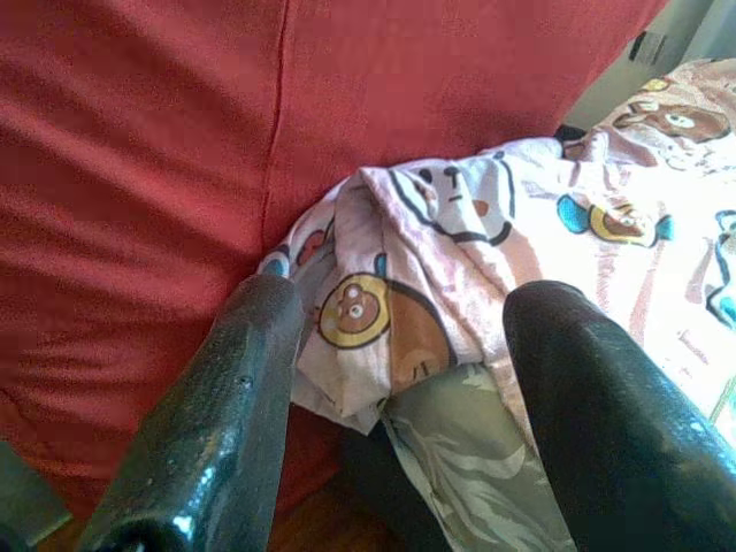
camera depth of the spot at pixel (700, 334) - 18 in
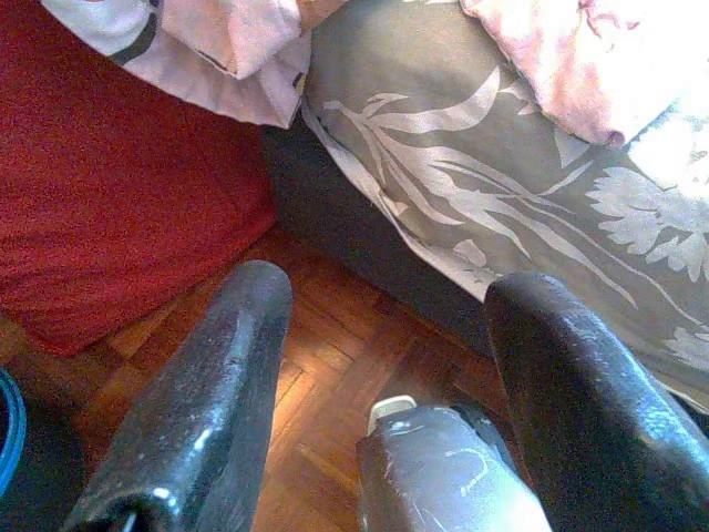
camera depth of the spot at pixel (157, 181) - 19 in
